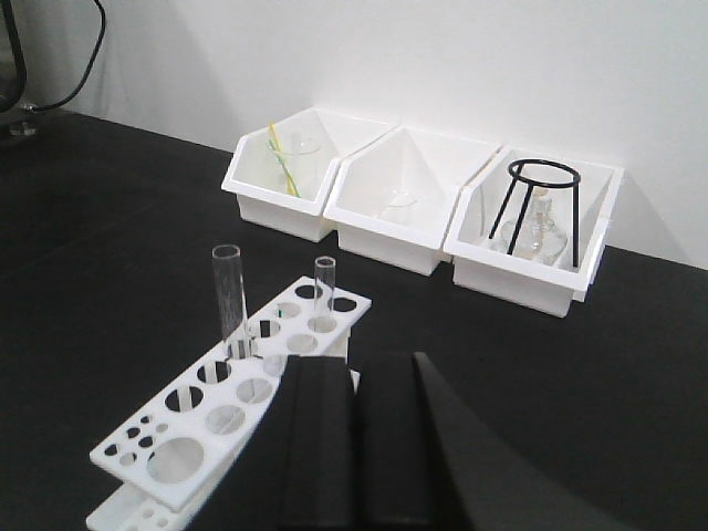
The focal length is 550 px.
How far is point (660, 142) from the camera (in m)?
0.69
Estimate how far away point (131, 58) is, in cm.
105.2
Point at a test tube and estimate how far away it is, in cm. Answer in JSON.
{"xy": [225, 254], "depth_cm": 36.0}
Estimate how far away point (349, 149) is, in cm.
89.8
